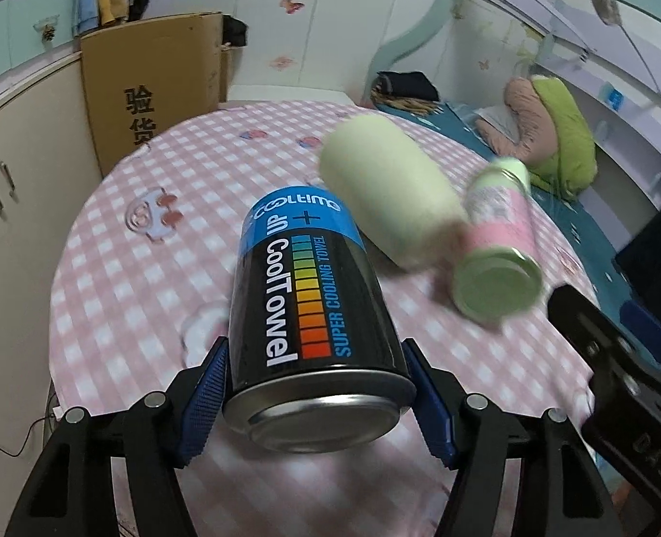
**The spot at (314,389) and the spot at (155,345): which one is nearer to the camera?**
the spot at (314,389)

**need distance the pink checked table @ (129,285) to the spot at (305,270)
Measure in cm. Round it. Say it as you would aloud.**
fourteen centimetres

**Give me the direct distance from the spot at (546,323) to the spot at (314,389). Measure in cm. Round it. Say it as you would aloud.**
twenty-five centimetres

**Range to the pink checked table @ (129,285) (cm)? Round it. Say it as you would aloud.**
sixteen centimetres

